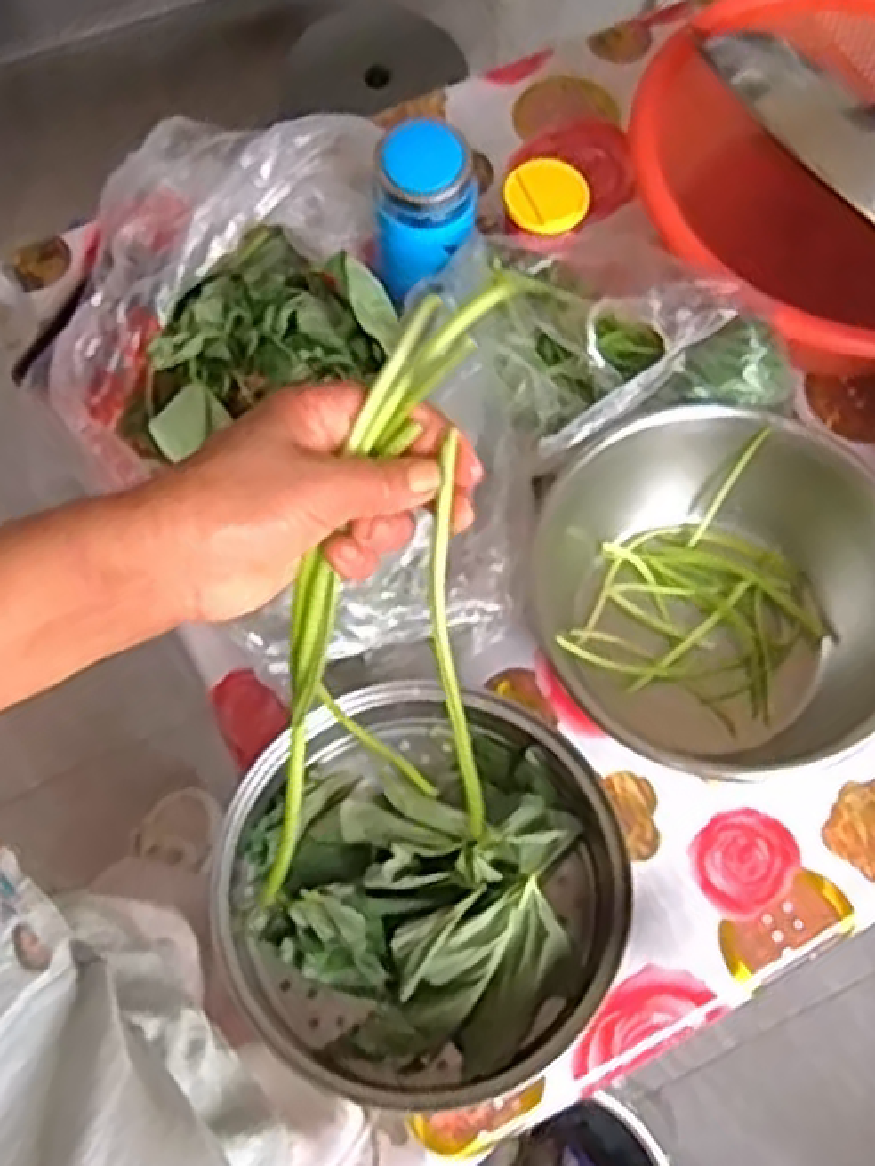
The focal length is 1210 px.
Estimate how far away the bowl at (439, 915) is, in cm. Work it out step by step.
Opposite edges: (420, 680), (420, 1111)
Real size ~ 30.0 cm
Size in pixels = 1111 - 680 = 431 px
Depth = focal length * real size / size in pixels = 1210 * 30.0 / 431 = 84.2 cm
